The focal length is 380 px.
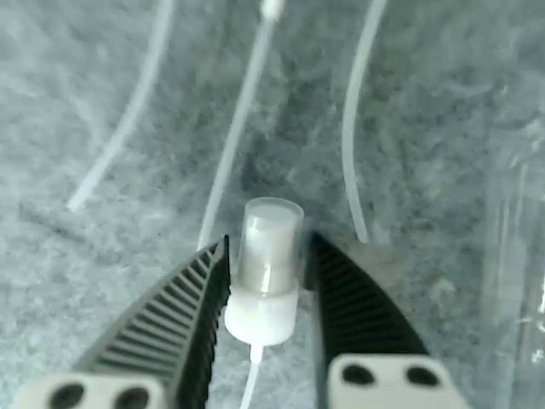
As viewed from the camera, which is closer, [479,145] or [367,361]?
[367,361]

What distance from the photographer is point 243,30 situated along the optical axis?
0.111 metres

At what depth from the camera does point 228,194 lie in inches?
5.10

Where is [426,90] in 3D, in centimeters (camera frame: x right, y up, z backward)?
(4.7, 3.6, -11.6)

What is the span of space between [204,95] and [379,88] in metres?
0.053

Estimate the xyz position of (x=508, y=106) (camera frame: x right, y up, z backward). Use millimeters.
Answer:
(72, 31, -117)

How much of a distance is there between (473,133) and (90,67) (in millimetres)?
119

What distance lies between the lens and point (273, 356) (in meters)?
0.151

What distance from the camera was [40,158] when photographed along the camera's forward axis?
0.127 meters

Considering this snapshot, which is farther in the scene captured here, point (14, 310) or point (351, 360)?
point (14, 310)

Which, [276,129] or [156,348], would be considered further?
[276,129]

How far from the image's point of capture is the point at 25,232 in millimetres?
137

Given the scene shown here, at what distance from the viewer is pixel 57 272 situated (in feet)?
0.467

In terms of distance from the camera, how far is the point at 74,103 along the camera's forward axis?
0.120 m

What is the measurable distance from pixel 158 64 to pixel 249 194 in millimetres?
49

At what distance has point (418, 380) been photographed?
0.248ft

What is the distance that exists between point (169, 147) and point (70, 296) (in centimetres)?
7.1

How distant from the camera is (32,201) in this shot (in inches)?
5.24

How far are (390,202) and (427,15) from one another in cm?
5.6

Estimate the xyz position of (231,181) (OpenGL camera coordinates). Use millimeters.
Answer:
(-14, 9, -128)
